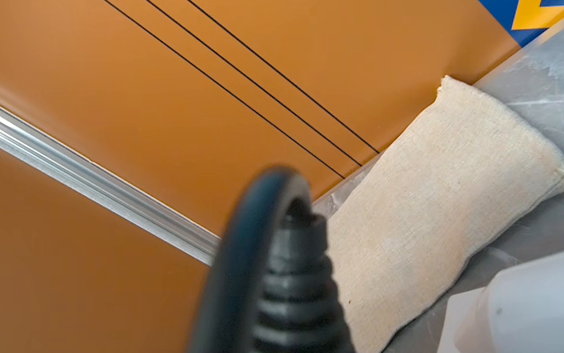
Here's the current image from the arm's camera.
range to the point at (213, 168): 645 millimetres.
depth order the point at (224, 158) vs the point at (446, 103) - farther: The point at (224, 158).
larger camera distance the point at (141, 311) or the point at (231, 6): The point at (141, 311).
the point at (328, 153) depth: 556 millimetres.
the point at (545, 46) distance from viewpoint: 328 millimetres.
